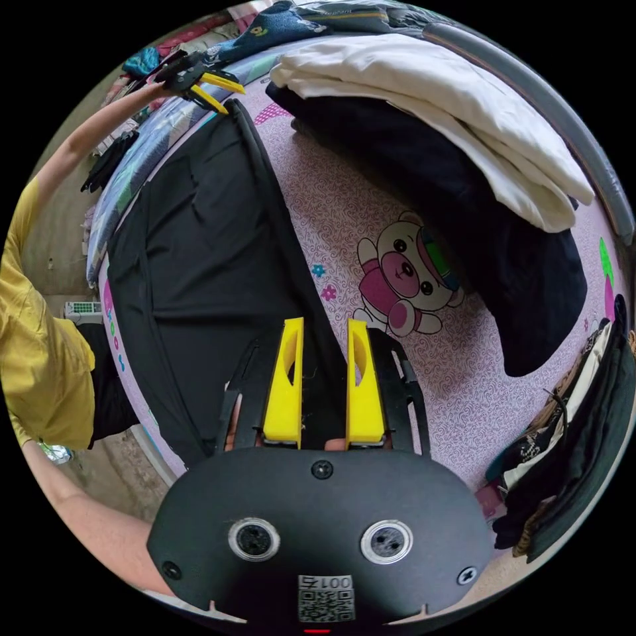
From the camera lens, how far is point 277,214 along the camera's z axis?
22.3 cm

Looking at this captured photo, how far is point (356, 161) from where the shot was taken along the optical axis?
193mm

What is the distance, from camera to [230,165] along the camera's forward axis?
244mm

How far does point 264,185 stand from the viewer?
0.746 feet

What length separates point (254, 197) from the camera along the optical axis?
23.4 centimetres

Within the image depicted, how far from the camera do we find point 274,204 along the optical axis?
0.22 metres
